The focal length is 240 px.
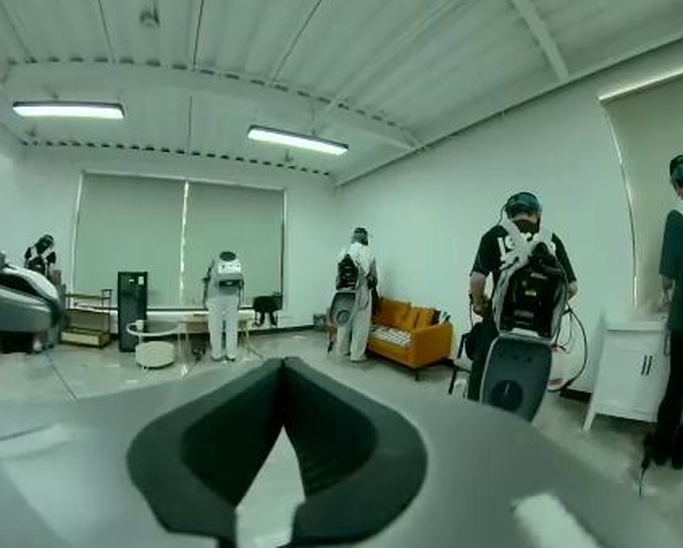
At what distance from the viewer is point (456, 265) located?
2.997m

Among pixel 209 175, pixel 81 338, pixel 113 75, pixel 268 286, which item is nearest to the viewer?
pixel 113 75

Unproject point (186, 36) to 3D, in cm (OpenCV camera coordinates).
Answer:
(-106.6, -177.4, 105.7)

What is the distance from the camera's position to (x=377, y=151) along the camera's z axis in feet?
11.757

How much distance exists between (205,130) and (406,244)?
3.207m

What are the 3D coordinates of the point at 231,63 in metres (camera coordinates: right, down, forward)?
(-0.858, -1.797, 1.477)

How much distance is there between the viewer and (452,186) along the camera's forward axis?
2.915 meters

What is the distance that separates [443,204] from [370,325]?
1884 mm

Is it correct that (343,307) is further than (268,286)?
No

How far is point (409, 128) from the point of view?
2928mm

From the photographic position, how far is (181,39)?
3.521 feet

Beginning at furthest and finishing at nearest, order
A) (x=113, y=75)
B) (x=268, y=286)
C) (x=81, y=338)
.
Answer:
(x=268, y=286)
(x=81, y=338)
(x=113, y=75)

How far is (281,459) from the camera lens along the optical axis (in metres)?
1.340

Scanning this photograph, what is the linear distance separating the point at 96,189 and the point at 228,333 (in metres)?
3.161

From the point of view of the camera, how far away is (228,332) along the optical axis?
280.6 cm

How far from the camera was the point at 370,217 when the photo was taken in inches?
161.72

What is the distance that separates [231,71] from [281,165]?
2449mm

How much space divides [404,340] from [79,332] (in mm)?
4286

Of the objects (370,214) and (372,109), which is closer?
(372,109)

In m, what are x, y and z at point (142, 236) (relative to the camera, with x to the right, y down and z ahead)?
(-3.085, -0.510, 2.989)

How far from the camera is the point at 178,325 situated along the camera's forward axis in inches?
109.07

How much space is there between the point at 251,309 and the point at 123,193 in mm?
2958

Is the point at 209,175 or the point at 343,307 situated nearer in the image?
the point at 343,307
